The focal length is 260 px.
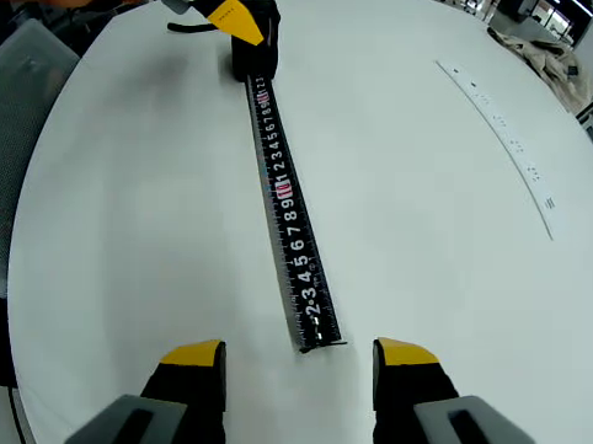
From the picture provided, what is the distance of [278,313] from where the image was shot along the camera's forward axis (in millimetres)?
152

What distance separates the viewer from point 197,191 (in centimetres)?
18.1

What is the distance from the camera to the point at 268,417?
0.409ft

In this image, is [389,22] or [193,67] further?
[389,22]

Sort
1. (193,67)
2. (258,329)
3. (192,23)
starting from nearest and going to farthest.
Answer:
(258,329)
(193,67)
(192,23)

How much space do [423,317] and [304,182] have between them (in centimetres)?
12.9

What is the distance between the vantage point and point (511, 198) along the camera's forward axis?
0.665 feet

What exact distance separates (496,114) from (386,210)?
0.867 feet

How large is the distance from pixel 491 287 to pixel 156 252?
0.842 feet

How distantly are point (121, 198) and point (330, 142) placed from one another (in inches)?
7.00

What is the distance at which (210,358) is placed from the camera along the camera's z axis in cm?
8.3

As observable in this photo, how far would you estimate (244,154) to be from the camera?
7.72 inches

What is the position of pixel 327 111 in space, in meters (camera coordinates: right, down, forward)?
(0.028, -0.101, 0.222)

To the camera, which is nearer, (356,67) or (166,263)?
(166,263)

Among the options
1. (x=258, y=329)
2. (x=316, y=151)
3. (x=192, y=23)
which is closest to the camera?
(x=258, y=329)

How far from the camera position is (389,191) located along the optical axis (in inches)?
7.55

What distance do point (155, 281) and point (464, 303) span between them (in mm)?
220

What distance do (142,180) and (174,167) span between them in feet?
0.096

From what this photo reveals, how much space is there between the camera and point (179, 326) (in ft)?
0.469

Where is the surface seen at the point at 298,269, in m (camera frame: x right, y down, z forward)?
(0.001, 0.028, 0.151)

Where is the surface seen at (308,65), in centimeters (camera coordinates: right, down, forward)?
(1.2, -17.3, 25.2)

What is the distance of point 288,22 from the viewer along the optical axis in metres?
0.304
